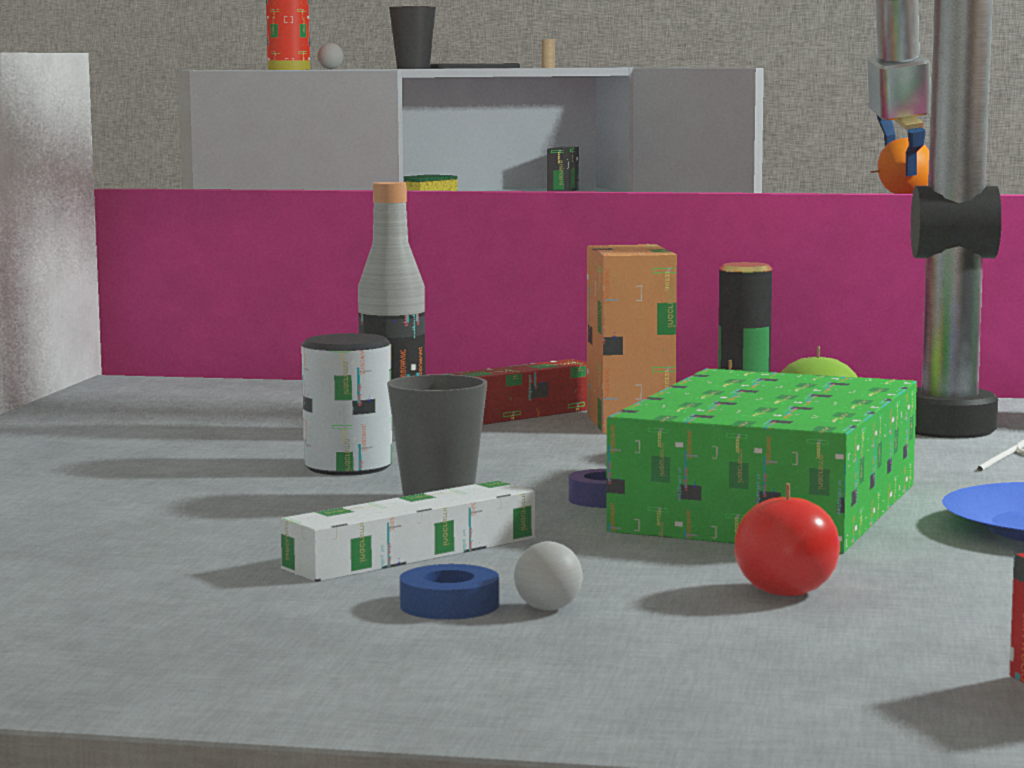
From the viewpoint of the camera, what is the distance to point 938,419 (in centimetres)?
175.8

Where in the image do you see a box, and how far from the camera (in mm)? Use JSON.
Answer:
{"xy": [406, 530], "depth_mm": 1330}

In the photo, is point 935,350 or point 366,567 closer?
point 366,567

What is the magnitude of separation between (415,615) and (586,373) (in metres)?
0.723

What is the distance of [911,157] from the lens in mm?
2117

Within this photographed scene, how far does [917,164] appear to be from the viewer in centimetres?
213.1

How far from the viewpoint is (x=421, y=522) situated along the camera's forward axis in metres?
1.337

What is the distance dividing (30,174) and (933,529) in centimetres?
100.9

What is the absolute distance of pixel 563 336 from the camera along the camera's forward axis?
2097mm

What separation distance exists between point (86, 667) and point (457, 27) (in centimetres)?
399.3

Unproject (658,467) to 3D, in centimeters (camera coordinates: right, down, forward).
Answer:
(10.5, 6.0, 139.8)

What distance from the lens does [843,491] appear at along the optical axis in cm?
134.8

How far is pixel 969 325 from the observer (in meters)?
1.761

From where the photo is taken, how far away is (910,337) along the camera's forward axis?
202.9 cm

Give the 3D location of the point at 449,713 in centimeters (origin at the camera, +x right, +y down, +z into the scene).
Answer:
(-3.3, 17.4, 103.1)

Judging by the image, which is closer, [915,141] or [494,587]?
[494,587]

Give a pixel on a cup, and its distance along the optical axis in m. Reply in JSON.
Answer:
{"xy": [437, 430], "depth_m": 1.479}

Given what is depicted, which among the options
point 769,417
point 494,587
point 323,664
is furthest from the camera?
point 769,417

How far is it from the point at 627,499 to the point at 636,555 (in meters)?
0.067
